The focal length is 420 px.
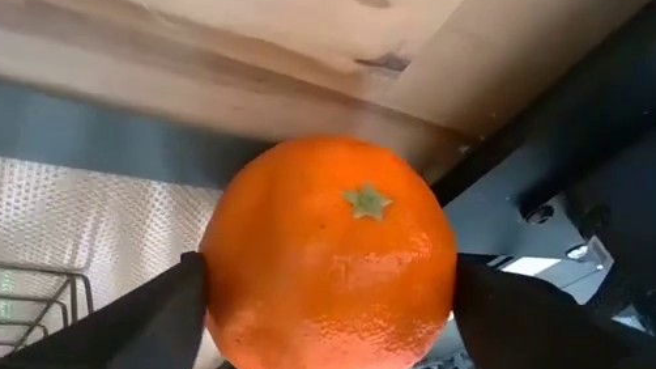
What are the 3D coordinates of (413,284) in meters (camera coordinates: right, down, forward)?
(0.019, 0.022, 0.095)

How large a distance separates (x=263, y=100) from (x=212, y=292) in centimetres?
5.1

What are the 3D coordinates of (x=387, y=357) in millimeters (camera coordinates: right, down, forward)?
(14, 40, 97)

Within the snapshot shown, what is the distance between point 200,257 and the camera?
0.330 ft

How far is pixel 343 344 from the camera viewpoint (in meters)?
0.093

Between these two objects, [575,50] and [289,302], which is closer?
[289,302]

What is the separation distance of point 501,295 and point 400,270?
0.067ft

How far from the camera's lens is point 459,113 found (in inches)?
5.54

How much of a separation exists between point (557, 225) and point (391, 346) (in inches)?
4.21

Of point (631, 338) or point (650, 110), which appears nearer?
point (631, 338)

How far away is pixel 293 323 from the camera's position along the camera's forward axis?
9.1 cm

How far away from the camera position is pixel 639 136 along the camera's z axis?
4.60 inches

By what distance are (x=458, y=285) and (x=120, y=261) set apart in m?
0.122

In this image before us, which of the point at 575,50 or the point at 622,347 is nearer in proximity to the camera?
the point at 622,347

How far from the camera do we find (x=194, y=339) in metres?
0.090

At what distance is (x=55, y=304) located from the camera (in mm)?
167

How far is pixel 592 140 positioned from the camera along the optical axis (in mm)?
127

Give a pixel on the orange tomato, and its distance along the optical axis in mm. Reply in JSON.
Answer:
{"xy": [329, 274], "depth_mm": 90}
